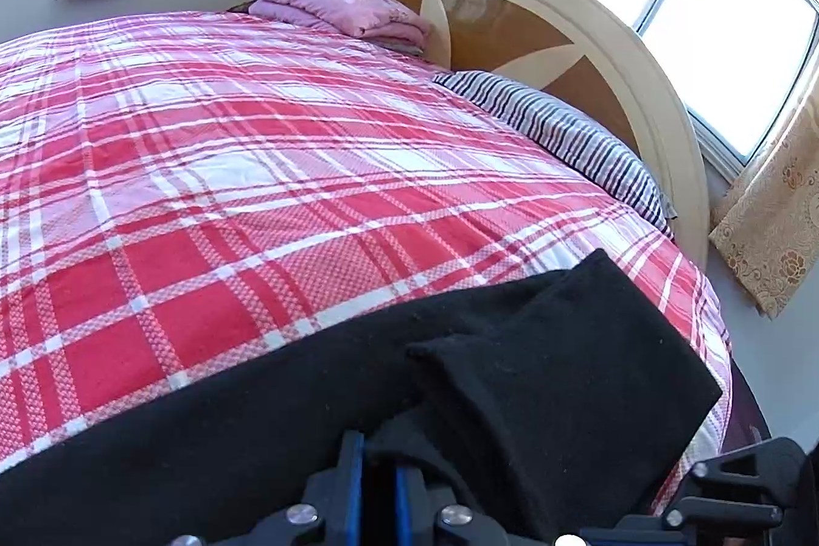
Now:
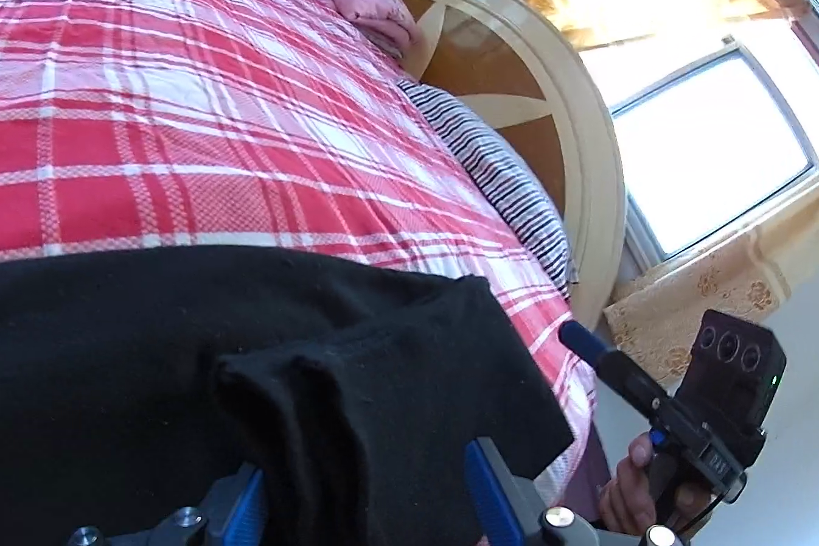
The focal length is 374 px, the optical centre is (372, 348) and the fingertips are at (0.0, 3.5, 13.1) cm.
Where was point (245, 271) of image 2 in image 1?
[377, 343]
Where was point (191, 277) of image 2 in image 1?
[328, 368]
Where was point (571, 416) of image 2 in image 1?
[713, 367]
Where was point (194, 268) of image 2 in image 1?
[327, 355]
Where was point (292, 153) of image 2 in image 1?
[373, 194]
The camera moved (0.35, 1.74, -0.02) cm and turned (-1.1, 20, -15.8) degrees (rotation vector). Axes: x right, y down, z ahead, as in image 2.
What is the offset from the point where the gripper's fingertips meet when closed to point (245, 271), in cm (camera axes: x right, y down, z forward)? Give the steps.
Match in image 1: (377, 343)
Lens distortion: too large to triangulate
Depth by eye: about 13.4 cm
Right of the camera: about -4.8 cm
Down from the camera: about -2.9 cm
Offset = (right, down, depth) - fingertips = (-4.8, -2.9, 13.4) - (0.0, 3.5, 13.1) = (-4.8, -6.4, 0.3) cm
Between the fingers? no
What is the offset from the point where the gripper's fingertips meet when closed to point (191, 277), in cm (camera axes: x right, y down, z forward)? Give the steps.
Match in image 1: (328, 368)
Lens distortion: too large to triangulate
Depth by eye: about 11.6 cm
Right of the camera: about -6.2 cm
Down from the camera: about -2.4 cm
Offset = (right, down, depth) - fingertips = (-6.2, -2.4, 11.6) - (0.0, 3.5, 13.1) = (-6.2, -5.9, -1.5) cm
Between the fingers? no
